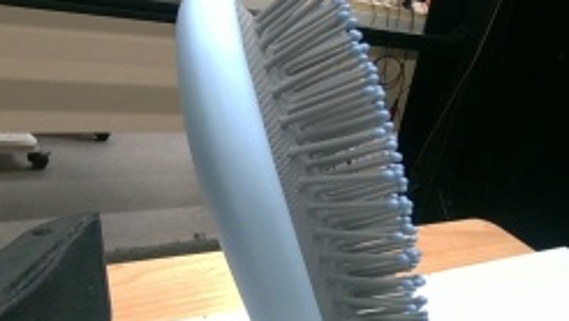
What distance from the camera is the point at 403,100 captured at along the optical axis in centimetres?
169.7

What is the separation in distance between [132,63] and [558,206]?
1181mm

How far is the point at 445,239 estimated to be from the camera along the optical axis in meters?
0.520

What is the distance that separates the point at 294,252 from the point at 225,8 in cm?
4.7

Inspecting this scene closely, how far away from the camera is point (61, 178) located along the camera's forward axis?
67.97 inches

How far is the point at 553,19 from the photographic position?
4.342 feet

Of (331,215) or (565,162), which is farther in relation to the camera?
(565,162)

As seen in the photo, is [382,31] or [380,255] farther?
[382,31]

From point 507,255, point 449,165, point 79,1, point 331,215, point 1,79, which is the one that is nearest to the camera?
point 331,215

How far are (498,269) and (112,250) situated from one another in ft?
3.904

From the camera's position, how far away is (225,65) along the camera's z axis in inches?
3.42

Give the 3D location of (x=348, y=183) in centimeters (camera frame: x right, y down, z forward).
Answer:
(1.3, 0.5, 9.9)

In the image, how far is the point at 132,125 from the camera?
54.00 inches

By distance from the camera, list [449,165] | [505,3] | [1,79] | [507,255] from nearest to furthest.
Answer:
[507,255]
[1,79]
[505,3]
[449,165]

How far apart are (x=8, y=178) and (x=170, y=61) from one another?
2.519ft

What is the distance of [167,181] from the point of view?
185.1 centimetres

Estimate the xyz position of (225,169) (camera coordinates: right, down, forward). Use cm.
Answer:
(-1.0, 0.2, 8.7)

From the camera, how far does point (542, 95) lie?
1389mm

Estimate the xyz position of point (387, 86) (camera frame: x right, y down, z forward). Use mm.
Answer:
(342, -243, 1682)

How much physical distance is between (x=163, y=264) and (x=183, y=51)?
1.081ft

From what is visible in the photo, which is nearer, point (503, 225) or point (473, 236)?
point (473, 236)

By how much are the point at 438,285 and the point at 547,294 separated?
103 mm

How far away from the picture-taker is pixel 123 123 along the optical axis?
135.9 centimetres
